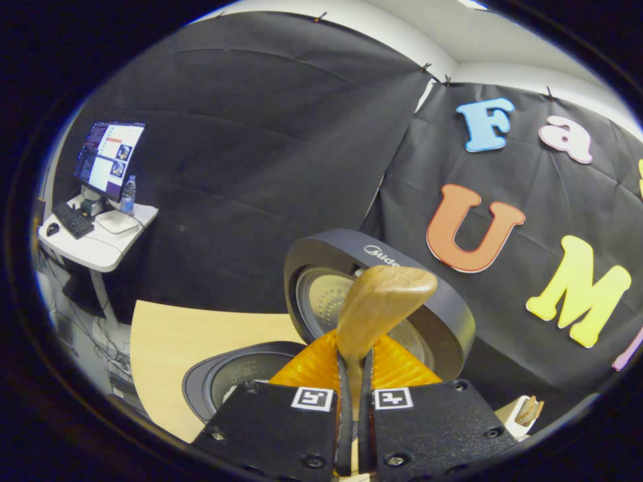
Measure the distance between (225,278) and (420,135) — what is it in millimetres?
1327

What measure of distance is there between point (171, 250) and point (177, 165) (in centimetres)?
46.6

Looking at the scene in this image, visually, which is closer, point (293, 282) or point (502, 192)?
point (293, 282)

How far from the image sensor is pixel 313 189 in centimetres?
88.5

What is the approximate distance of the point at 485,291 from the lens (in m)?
0.532

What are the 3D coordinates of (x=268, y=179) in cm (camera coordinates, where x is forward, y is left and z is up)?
(99.5, 26.5, 33.3)

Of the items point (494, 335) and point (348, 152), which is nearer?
point (494, 335)

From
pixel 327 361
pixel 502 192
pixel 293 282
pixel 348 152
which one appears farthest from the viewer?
pixel 348 152

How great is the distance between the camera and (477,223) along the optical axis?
60.5 cm

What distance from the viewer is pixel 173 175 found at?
749 millimetres

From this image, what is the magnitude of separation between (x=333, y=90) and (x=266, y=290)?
1.194 metres

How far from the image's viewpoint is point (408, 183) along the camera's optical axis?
0.851 metres

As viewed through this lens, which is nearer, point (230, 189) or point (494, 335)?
point (494, 335)

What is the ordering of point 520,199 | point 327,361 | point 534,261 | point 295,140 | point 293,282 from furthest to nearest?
1. point 295,140
2. point 520,199
3. point 534,261
4. point 293,282
5. point 327,361

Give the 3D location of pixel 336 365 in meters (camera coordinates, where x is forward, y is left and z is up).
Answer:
(0.094, -0.005, -0.072)

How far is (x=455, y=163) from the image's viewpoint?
707 millimetres

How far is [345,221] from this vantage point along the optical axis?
94.7 centimetres

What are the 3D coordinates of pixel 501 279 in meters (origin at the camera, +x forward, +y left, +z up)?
(0.502, -0.563, -0.140)

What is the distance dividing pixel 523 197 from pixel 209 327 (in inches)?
40.52

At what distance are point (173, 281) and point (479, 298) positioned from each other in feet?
4.612

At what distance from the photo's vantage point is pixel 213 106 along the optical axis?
2.184 feet

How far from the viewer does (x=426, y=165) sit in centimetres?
80.2

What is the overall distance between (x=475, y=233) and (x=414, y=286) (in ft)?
2.344
